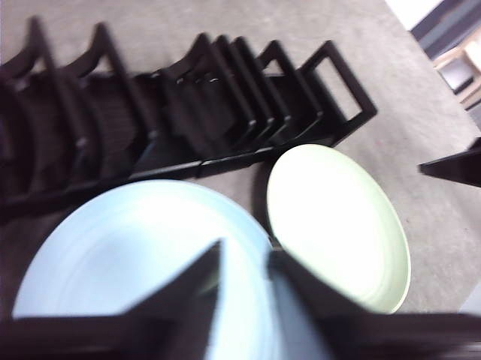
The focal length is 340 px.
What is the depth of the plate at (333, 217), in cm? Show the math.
Physical size ≈ 19.9 cm
Edges: (274, 166), (409, 282)
Size in the image = sqrt((409 - 274)^2 + (282 - 166)^2) = 178 px
Depth = focal length * physical size / size in the image = 340 * 19.9 / 178 = 38.0 cm
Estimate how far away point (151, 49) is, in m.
0.389
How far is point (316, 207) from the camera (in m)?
0.402
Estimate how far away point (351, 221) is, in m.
0.419
